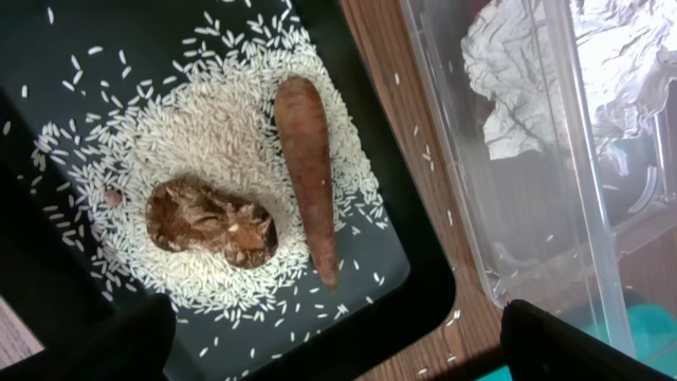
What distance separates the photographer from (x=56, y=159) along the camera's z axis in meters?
0.172

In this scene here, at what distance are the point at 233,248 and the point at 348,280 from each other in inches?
3.11

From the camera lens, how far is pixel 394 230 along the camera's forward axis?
0.224m

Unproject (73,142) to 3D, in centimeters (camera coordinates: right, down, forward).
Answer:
(-13.5, -2.5, 17.3)

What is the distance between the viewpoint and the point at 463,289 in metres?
0.247

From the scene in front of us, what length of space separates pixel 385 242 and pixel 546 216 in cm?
12.6

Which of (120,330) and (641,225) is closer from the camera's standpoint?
(120,330)

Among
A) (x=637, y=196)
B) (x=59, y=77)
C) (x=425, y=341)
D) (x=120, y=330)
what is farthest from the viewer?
(x=637, y=196)

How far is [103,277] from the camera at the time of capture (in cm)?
18.6

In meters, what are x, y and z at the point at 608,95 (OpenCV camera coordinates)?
(0.158, -0.056, 0.199)

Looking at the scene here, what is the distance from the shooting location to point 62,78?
0.550ft

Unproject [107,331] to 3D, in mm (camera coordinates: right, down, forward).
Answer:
(-47, 29, 70)

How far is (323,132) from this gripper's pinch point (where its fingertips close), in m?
0.106

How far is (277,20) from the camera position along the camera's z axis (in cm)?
18.6

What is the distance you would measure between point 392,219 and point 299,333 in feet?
0.310

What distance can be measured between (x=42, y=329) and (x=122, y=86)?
11.8cm

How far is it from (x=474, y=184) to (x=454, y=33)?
9.7cm

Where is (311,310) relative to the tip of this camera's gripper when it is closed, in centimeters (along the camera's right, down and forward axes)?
(-1.7, 4.2, 12.4)

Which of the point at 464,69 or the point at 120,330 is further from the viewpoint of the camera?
the point at 464,69

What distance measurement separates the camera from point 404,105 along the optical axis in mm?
214

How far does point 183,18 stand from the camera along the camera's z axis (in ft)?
0.576

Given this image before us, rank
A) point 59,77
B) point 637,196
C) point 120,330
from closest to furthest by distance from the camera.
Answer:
point 120,330
point 59,77
point 637,196

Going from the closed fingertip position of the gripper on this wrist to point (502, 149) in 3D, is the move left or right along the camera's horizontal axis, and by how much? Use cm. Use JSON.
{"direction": "right", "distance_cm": 9.4}

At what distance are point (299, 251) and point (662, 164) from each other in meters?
0.294

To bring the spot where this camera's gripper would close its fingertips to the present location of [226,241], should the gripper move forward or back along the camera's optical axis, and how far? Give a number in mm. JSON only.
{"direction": "forward", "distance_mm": 85}

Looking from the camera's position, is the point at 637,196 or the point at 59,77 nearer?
the point at 59,77

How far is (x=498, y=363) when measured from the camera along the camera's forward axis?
0.874ft
